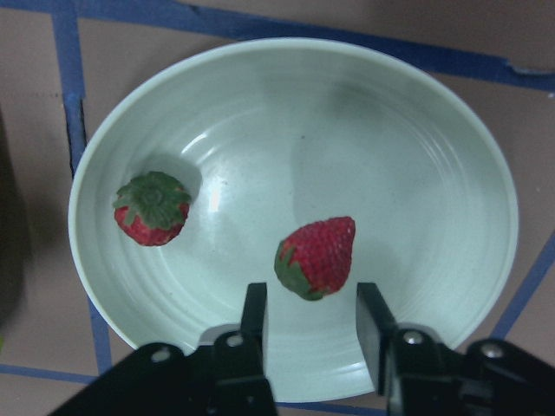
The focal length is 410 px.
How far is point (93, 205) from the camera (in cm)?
17.7
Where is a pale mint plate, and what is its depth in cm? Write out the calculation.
Position in the image: (284, 133)
Edge pixels: (92, 138), (500, 290)
Apparent size = sqrt((500 - 92)**2 + (290 - 138)**2) = 435 px
Physical size ~ 18.7 cm
Distance from the camera = focal length * physical size / apparent size = 410 * 18.7 / 435 = 17.6 cm
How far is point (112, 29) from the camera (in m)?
0.157
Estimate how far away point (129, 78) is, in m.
0.167
